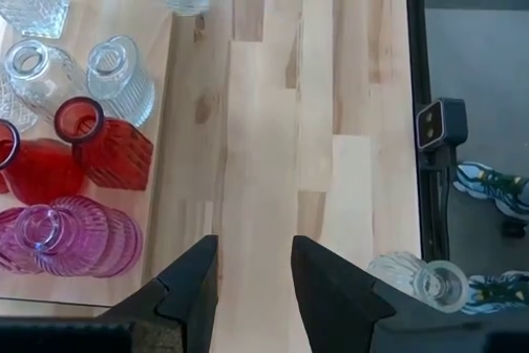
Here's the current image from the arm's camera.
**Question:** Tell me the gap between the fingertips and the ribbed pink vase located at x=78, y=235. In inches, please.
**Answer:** 6.6

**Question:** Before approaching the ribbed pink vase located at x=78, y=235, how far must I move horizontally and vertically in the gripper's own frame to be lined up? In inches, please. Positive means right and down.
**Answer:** [-4.5, 2.1]

